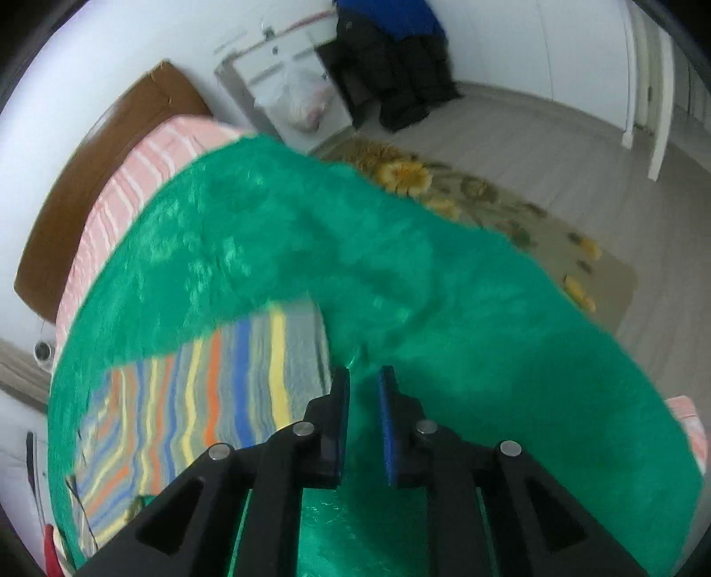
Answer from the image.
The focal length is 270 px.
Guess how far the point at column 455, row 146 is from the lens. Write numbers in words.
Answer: one hundred one centimetres
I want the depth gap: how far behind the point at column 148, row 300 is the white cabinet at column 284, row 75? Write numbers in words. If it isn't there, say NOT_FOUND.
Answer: sixty-nine centimetres
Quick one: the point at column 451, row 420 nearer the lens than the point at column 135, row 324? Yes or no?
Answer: yes
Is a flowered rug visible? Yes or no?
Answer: yes
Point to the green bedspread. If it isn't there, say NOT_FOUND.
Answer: column 400, row 266
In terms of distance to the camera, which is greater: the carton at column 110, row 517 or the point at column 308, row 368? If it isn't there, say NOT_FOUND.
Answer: NOT_FOUND
